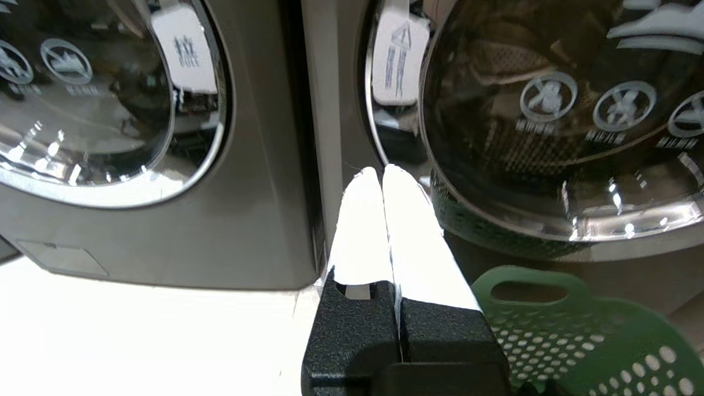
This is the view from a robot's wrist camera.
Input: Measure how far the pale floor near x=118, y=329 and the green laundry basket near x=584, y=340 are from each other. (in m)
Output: 0.885 m
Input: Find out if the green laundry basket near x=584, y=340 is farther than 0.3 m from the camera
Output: yes
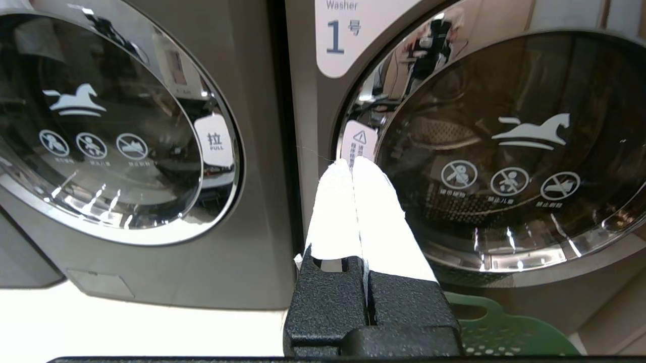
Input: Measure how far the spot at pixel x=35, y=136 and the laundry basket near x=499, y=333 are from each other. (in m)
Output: 0.947 m
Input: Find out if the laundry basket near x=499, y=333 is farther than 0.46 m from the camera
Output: yes
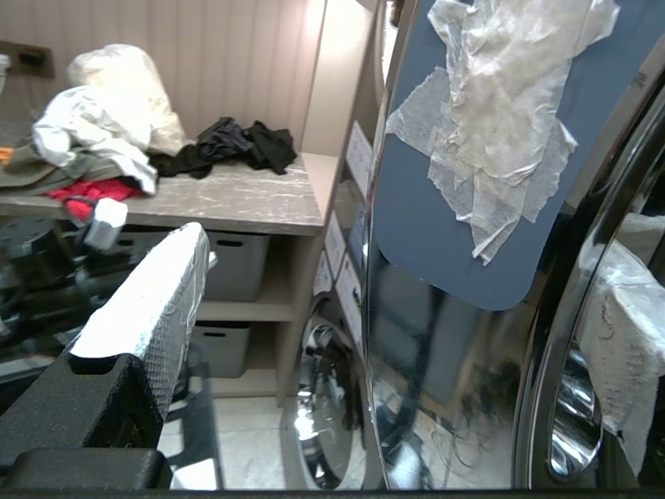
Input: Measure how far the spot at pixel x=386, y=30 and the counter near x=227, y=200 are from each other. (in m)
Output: 0.693 m
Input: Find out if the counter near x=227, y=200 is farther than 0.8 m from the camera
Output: yes
